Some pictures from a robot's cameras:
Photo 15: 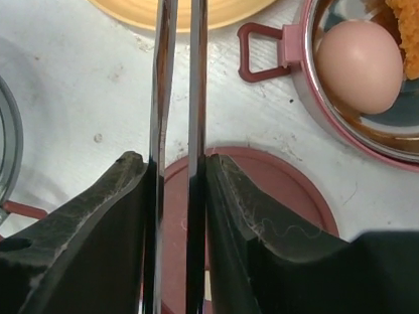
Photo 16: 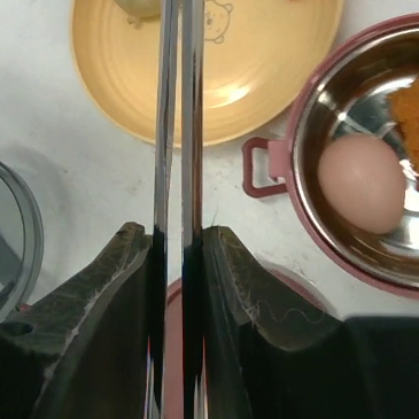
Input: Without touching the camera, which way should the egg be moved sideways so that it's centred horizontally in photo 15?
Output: left
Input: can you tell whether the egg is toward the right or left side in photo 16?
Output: right
